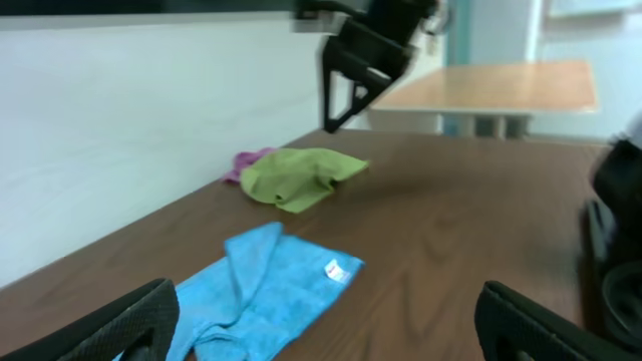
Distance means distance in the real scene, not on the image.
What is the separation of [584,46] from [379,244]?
12.229 ft

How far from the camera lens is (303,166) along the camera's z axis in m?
0.698

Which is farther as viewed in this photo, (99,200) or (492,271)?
(99,200)

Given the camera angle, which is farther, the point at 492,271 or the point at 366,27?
the point at 492,271

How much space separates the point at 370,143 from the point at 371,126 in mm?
429

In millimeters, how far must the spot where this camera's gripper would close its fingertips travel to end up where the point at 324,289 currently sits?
333

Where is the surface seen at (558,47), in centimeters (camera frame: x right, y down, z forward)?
(229.0, -130.3, 313.8)

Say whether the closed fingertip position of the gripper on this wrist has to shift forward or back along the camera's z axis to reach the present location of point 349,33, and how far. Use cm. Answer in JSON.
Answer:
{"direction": "forward", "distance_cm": 18.9}

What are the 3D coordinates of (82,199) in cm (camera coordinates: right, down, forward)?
(-44.4, 3.3, 59.6)

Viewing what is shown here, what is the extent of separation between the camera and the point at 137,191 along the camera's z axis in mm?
675

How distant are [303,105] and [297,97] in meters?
0.045

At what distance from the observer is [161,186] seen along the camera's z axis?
71.5 cm

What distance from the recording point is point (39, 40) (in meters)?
0.517

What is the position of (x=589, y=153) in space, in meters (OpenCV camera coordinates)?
(0.602, -0.062, 0.729)

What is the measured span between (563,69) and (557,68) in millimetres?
57

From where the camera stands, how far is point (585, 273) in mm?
396

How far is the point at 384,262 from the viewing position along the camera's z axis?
457mm

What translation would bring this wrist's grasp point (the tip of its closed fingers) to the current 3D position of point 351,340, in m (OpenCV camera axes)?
(0.031, 0.135, 0.249)

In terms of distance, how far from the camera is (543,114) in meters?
1.059

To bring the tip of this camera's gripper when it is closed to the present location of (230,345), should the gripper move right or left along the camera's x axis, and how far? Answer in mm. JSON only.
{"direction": "left", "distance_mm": 93}

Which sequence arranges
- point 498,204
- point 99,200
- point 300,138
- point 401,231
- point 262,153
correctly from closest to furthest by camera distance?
point 401,231
point 498,204
point 99,200
point 262,153
point 300,138

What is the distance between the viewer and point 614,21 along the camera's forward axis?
2.881 m

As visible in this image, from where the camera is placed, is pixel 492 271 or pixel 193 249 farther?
pixel 193 249

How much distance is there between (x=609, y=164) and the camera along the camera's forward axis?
12.76 inches

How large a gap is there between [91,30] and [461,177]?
0.756m

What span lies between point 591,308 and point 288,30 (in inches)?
38.27

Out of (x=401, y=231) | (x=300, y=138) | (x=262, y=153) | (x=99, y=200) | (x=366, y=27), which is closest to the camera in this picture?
(x=366, y=27)
